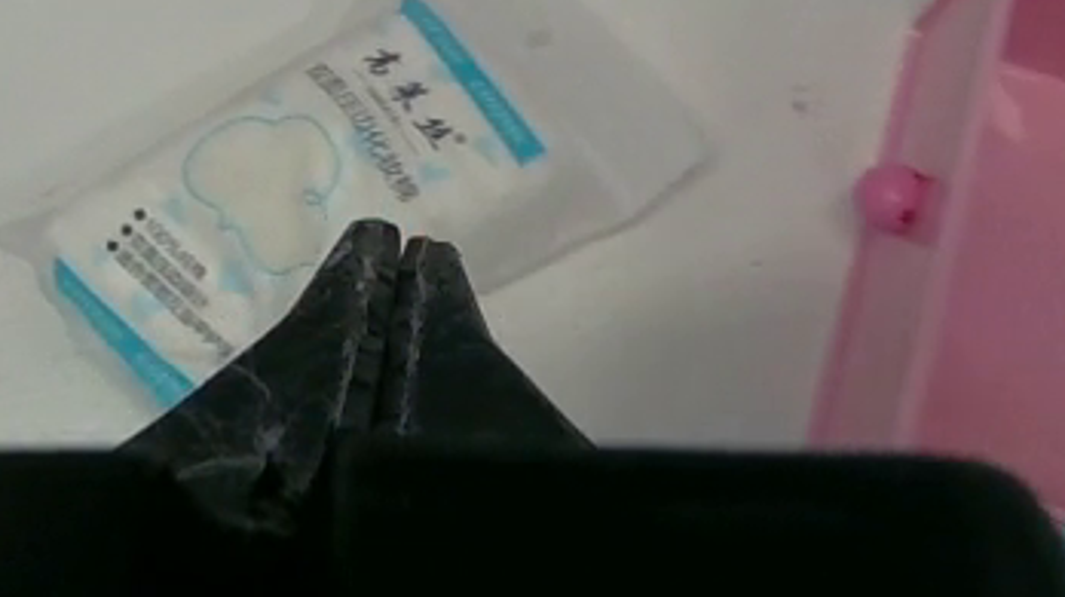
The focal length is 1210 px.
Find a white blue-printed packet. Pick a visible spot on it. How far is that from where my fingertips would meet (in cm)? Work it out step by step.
Where the fingertips would meet: pixel (400, 265), depth ≈ 14.9 cm
White blue-printed packet: pixel (472, 111), depth ≈ 33.7 cm
Forward = object depth - fingertip depth = 33.7 - 14.9 = 18.8 cm
Right of the fingertips ≈ 1.2 cm
Down from the fingertips ≈ -2.2 cm
Total distance = √(forward² + right² + down²) = √(18.8² + 1.2² + (-2.2)²) = 19.0 cm
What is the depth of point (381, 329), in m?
0.109
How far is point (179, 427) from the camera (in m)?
0.088
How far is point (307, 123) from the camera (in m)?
0.318
